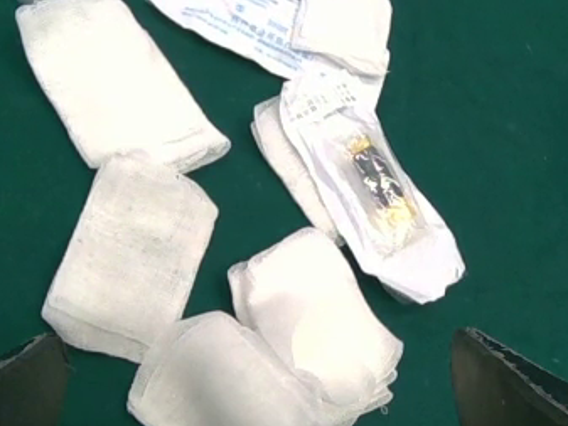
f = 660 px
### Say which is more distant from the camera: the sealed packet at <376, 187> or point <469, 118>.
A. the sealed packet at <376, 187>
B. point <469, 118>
B

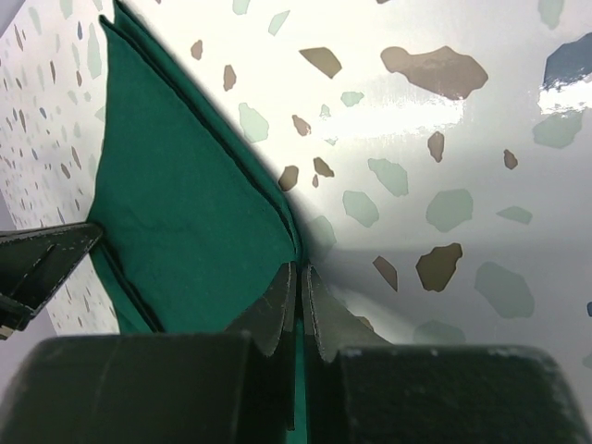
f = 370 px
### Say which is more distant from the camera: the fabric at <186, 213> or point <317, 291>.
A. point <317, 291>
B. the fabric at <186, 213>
B

